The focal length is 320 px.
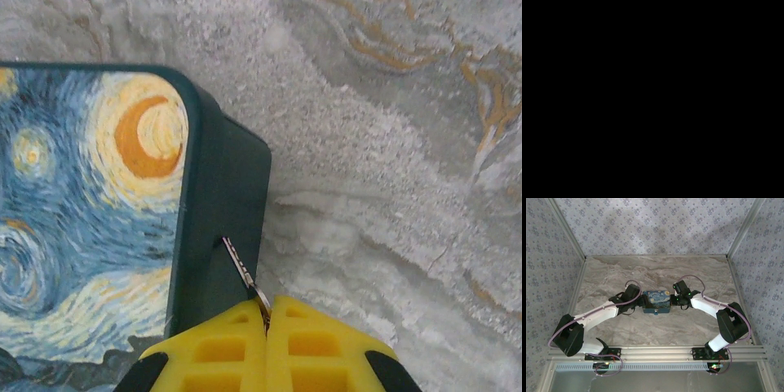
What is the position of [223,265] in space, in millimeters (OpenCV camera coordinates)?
(-12, 22, 101)

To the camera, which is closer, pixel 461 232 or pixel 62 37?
pixel 461 232

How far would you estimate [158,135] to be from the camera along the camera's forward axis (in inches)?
2.96

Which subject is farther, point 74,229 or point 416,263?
point 416,263

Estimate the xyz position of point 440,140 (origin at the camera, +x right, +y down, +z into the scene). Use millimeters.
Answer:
(71, -22, 126)

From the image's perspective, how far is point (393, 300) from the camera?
13.1 cm

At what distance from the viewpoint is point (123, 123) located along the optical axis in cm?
7.8

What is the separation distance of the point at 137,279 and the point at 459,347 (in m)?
0.124

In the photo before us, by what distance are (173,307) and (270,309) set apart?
0.081 ft

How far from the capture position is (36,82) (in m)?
0.085

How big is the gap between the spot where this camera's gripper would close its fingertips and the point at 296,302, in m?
0.012

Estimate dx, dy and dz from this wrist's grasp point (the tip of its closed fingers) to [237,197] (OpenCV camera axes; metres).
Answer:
(-0.009, -0.035, 0.013)

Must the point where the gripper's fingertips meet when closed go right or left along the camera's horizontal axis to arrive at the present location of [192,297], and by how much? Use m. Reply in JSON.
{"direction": "left", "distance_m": 0.019}

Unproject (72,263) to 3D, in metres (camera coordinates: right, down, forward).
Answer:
(-0.049, 0.018, 0.083)

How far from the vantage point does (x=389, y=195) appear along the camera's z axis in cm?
13.1

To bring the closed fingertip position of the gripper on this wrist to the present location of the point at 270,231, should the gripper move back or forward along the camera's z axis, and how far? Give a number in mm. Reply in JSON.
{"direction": "forward", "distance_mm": 52}

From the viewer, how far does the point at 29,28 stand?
0.186 m

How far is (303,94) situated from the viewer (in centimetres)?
14.1

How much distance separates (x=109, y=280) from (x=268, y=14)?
131 mm

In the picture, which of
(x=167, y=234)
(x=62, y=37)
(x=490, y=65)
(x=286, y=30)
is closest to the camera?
(x=167, y=234)

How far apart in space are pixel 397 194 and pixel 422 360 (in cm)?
6.8

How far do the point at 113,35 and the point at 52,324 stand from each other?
0.492ft

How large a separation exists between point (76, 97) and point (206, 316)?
0.069 metres

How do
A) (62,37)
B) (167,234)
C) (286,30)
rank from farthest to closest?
(62,37), (286,30), (167,234)

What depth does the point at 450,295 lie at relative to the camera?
0.125 meters

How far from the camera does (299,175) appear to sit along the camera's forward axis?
14.2 centimetres

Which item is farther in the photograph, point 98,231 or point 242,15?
point 242,15
